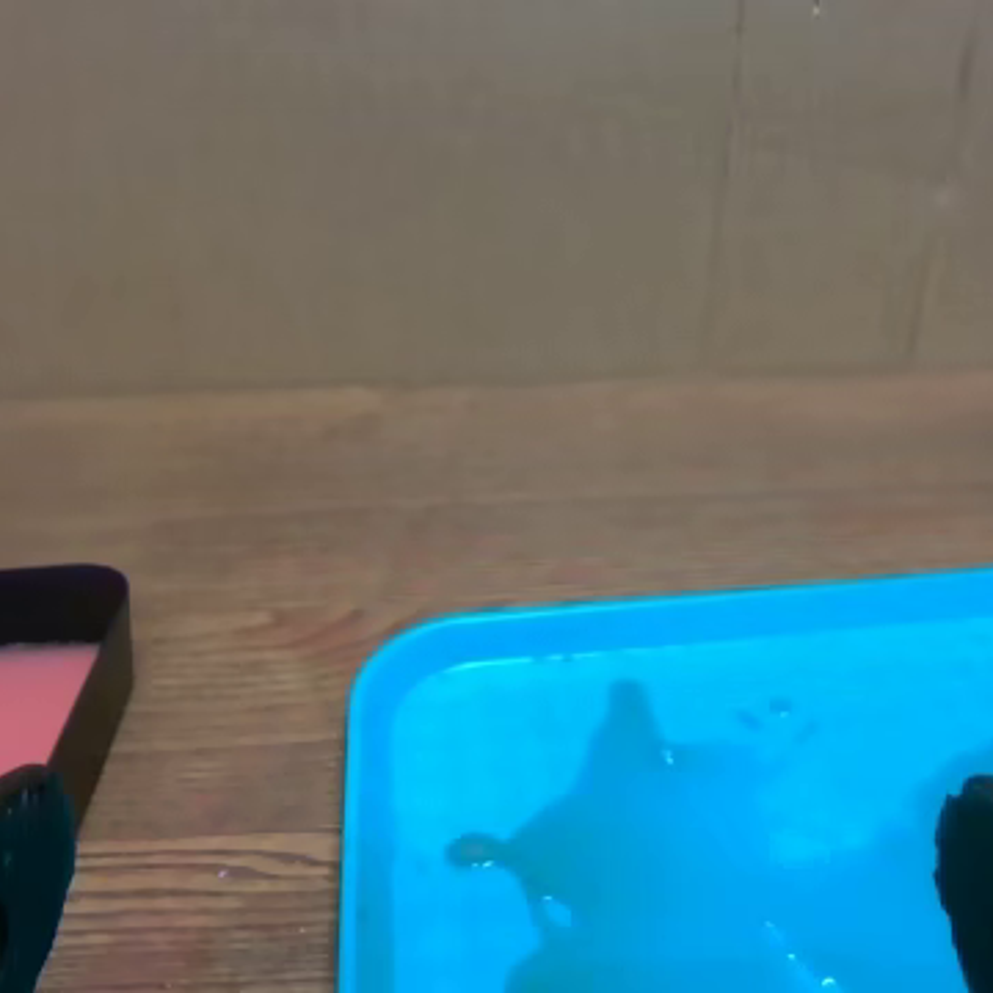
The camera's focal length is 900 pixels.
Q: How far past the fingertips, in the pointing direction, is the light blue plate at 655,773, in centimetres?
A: 16.8
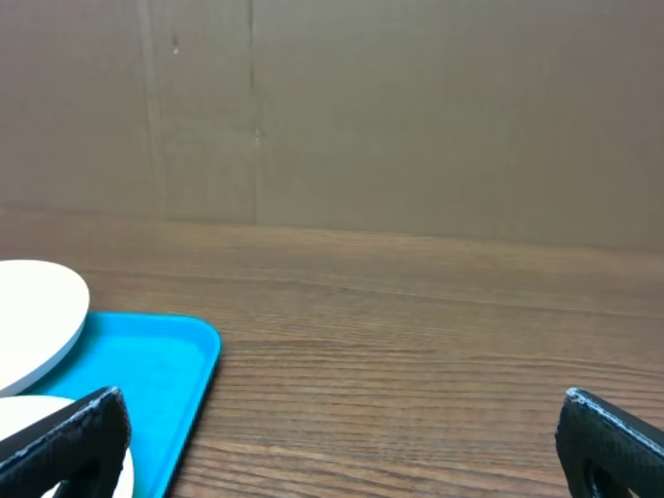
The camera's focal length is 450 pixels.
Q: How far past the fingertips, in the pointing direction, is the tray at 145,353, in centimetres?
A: 23.5
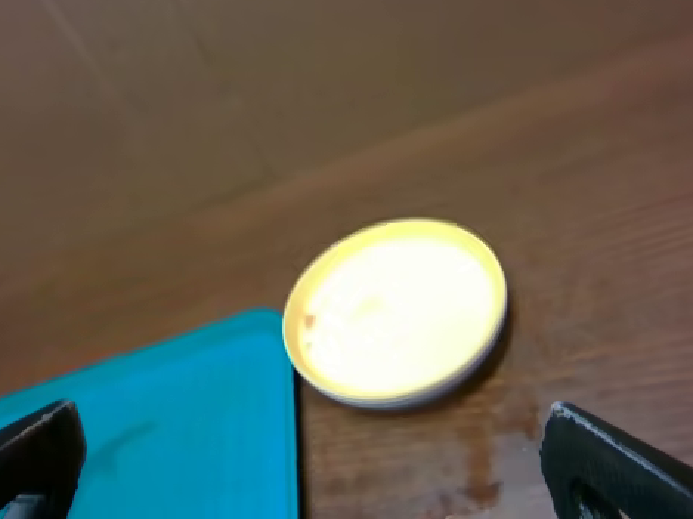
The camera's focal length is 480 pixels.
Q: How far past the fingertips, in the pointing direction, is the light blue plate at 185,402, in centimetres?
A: 27.0
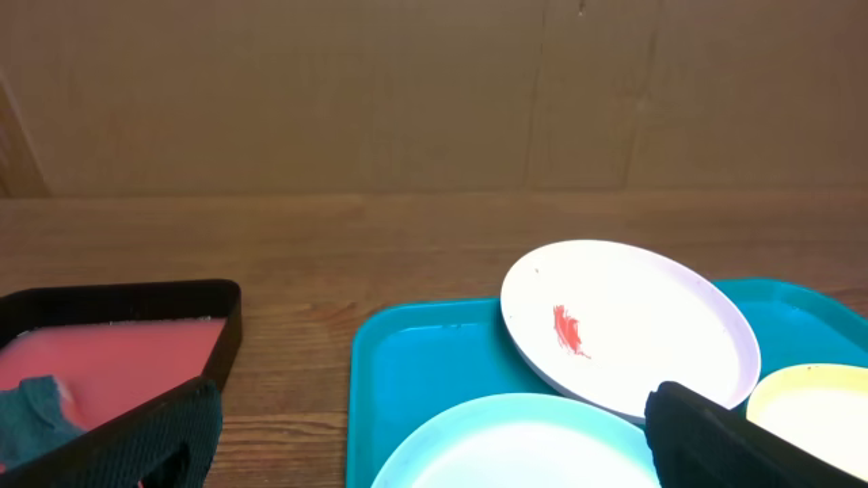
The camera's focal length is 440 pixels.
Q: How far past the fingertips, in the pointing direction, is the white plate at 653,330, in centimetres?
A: 21.8
